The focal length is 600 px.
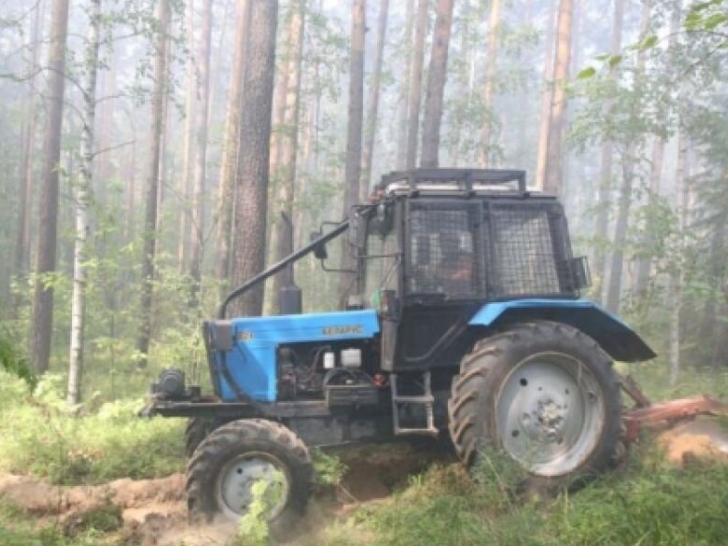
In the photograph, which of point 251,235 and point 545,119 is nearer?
point 251,235

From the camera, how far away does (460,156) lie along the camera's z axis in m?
18.9

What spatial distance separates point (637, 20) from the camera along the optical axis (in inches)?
1084

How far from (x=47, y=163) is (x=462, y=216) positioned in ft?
28.1

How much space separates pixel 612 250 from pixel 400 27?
1376 centimetres

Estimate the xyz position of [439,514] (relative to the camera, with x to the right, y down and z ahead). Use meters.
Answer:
(0.51, 1.65, 4.10)

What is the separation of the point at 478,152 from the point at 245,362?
14.5 meters

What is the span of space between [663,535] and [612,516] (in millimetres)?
367

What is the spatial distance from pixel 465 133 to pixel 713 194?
13683 millimetres

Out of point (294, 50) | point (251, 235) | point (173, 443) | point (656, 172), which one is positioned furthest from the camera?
point (656, 172)

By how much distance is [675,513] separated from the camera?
3717mm

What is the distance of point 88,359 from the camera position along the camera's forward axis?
11.4 m

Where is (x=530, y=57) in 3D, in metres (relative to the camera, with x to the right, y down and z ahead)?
(9.89, -12.91, 37.79)

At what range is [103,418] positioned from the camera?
637 cm

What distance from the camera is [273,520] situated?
4.18 metres

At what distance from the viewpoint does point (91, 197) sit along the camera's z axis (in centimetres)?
684

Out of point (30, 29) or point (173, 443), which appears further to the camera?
point (30, 29)

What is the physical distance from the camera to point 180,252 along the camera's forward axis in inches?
819

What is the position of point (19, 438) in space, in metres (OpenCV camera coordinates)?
(-3.48, 1.67, 5.70)

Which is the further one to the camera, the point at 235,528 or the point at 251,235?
the point at 251,235

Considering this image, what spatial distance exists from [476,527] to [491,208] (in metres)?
2.57

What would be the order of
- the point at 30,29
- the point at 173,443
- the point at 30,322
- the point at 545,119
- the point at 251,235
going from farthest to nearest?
the point at 30,29, the point at 545,119, the point at 30,322, the point at 251,235, the point at 173,443

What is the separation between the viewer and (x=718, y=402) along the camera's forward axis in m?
5.86
